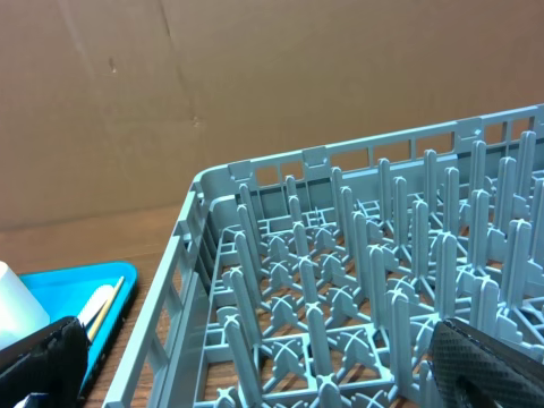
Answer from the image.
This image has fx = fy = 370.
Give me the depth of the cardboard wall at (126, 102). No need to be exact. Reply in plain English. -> The z-distance from the camera to the cardboard wall at (126, 102) is 23 in.
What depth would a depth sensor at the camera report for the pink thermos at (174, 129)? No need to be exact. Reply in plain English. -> I can't see the pink thermos here.
